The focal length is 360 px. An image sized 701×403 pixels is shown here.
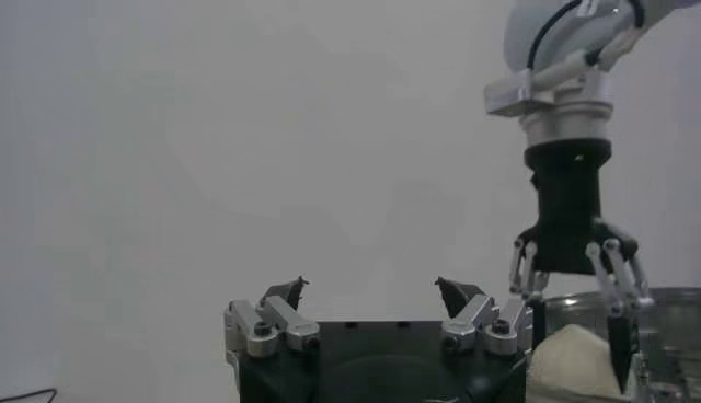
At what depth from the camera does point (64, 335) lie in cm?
58.1

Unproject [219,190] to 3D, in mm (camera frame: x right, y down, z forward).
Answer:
(-224, -22, 607)

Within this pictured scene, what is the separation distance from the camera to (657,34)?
26.67 inches

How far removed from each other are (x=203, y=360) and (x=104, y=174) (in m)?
0.350

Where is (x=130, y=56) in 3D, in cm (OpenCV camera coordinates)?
(-36.9, -24.4, 59.5)

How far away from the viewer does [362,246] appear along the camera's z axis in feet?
2.054

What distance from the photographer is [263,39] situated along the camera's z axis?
2.010 feet

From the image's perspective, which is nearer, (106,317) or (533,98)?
(533,98)

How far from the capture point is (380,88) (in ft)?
2.066

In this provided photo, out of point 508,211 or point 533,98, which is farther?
point 508,211

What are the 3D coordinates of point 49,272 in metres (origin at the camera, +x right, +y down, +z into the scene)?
(-0.494, 0.112, 0.581)

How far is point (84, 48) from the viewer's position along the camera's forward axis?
58.9cm

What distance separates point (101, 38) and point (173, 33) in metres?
0.117

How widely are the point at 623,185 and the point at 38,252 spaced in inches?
40.34

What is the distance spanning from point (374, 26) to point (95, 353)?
72.0 centimetres

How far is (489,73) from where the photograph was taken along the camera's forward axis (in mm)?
645

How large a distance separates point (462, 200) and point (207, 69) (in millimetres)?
495

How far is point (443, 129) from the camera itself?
638mm

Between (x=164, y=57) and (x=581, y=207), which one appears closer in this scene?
(x=581, y=207)

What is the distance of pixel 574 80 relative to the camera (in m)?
0.273

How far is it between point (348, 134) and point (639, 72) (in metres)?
0.564
